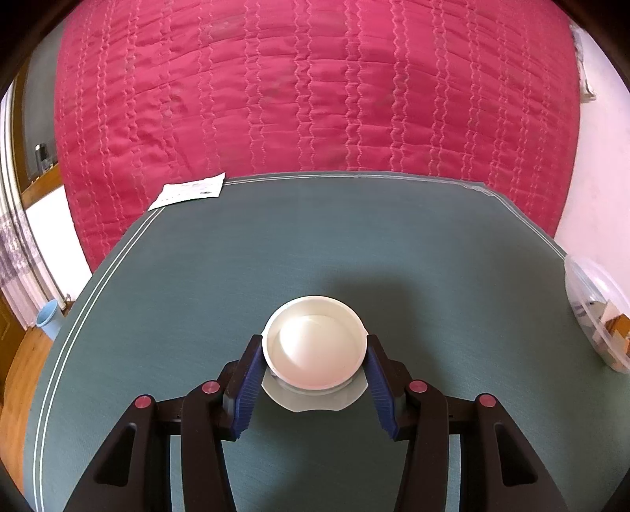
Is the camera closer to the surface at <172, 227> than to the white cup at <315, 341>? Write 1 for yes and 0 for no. 0
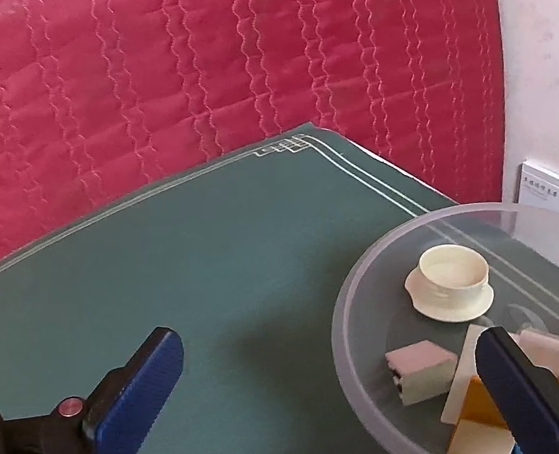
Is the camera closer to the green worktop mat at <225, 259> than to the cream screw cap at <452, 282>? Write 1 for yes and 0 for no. 0
